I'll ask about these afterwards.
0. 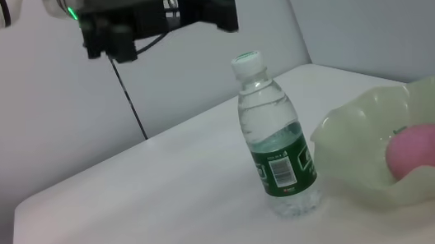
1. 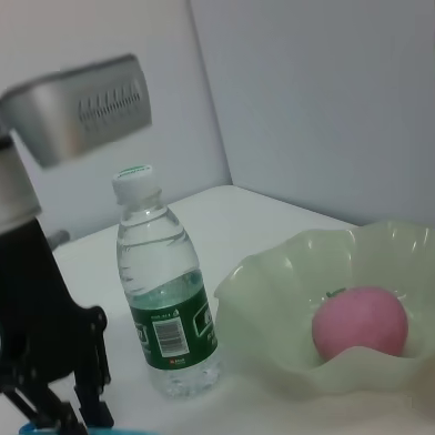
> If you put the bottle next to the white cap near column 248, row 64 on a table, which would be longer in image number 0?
The bottle
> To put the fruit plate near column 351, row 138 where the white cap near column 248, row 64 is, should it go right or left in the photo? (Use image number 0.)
Left
